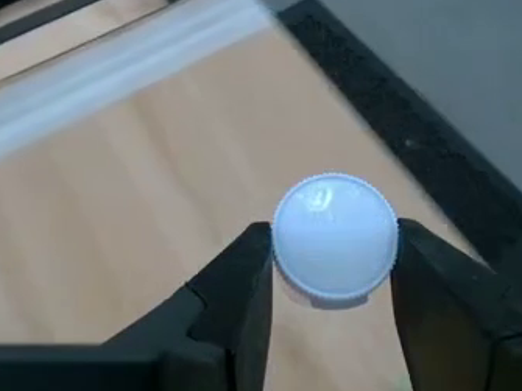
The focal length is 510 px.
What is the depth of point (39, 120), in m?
0.28
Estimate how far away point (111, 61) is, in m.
0.30
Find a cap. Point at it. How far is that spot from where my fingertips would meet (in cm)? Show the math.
Where the fingertips would meet: at (329, 244), depth ≈ 10.9 cm
Cap: at (335, 239), depth ≈ 10.1 cm
Ahead = object depth − fingertip depth = 10.1 − 10.9 = -0.8 cm
Right of the fingertips ≈ 0.1 cm
Down from the fingertips ≈ -0.2 cm
Total distance = √(ahead² + right² + down²) = √((-0.8)² + 0.1² + (-0.2)²) = 0.8 cm
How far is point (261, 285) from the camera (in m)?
0.09
